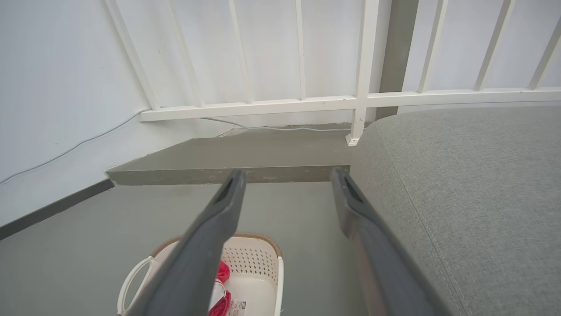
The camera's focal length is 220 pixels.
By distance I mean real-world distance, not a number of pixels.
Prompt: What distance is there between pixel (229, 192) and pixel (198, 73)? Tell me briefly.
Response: Just about 0.989 metres.

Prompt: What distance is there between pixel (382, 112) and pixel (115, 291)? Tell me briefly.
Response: Just about 1.137 metres.

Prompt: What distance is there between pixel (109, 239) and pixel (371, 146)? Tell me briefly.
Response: Just about 0.809 metres.

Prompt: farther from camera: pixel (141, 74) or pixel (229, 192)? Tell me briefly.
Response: My answer is pixel (141, 74).

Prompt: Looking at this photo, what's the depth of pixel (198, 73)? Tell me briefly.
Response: Around 0.938 metres.

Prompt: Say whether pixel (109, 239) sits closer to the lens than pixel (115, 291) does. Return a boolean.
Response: False

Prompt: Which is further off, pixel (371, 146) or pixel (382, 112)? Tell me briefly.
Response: The farther one is pixel (382, 112).

